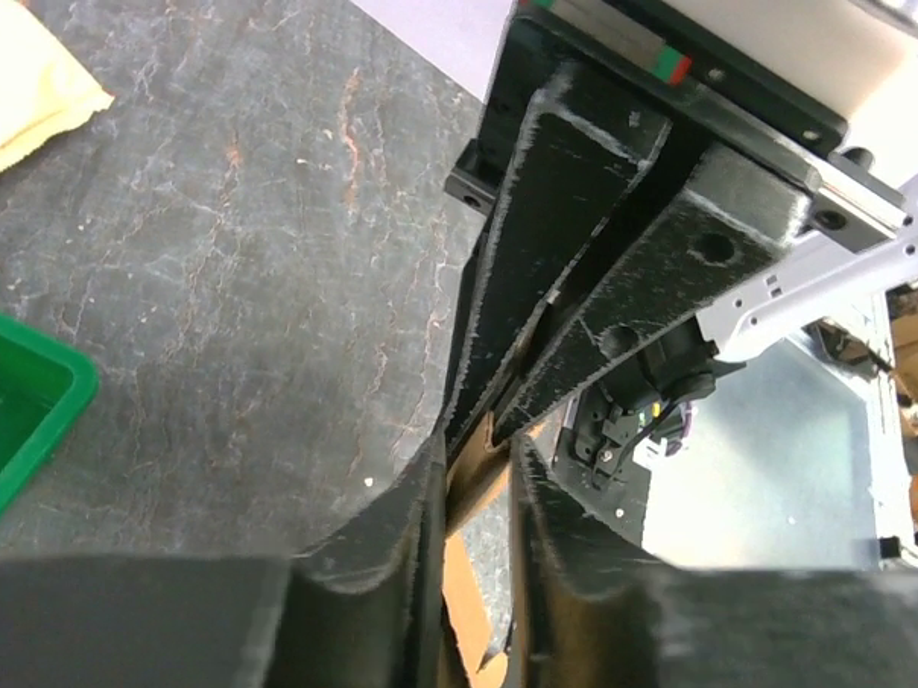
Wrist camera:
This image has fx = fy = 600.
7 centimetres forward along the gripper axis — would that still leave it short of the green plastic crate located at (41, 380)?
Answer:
yes
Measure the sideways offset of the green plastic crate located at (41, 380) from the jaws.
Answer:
Approximately 24.9 centimetres to the left.
